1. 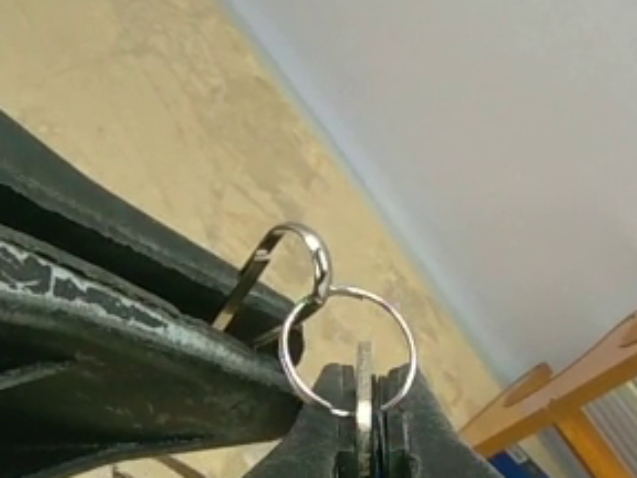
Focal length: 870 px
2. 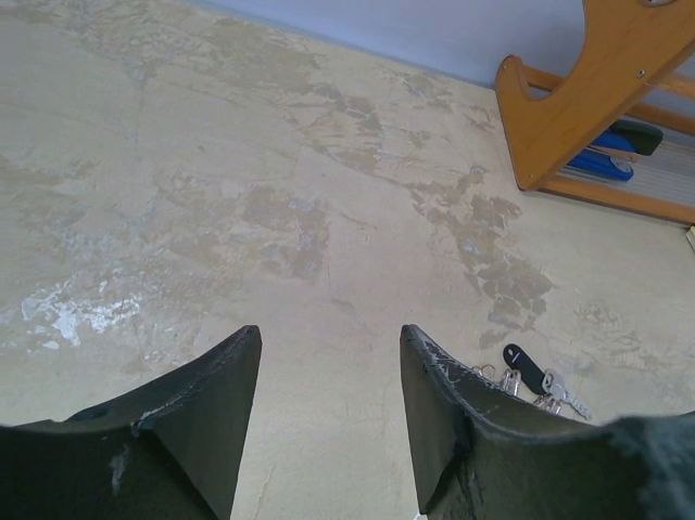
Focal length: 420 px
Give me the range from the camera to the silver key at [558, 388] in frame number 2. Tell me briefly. Estimated at 35.6 centimetres.
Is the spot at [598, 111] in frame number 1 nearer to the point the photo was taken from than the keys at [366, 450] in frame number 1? No.
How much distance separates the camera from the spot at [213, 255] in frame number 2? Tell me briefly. Looks like 31.8 centimetres.
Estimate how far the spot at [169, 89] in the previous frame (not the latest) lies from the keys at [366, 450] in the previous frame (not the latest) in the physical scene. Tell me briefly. They're about 60.7 centimetres apart.
